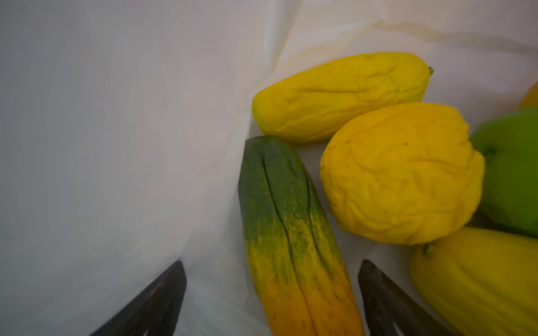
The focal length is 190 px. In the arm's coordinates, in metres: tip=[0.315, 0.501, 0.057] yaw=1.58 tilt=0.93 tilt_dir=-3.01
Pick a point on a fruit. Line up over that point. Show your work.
Fruit: at (401, 174)
Going straight down, the gripper lands at: (268, 271)
Error right in the image ≈ 0.060 m
Error up in the image ≈ 0.034 m
Image right, in the arm's axes = (cos(yaw), sin(yaw)) = (cos(1.58), sin(1.58)) = (-0.009, 1.000)
Image up, in the arm's axes = (-sin(yaw), cos(yaw)) = (-1.000, -0.009)
Move = error right · image right + error up · image up = 0.060 · (-0.009, 1.000) + 0.034 · (-1.000, -0.009) = (-0.035, 0.060) m
Target = tip + move = (0.315, 0.501) + (-0.035, 0.060) = (0.280, 0.561) m
Distance to move = √((-0.035)² + 0.060²) = 0.069 m
Already lined up (within 0.02 m)? 0.069 ≥ 0.02, so no
